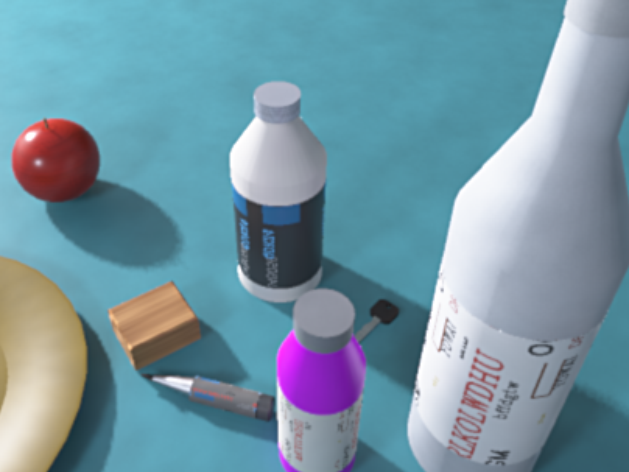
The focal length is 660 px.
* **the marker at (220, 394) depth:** 17 inches
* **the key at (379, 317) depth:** 20 inches
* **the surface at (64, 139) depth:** 21 inches
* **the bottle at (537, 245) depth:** 11 inches
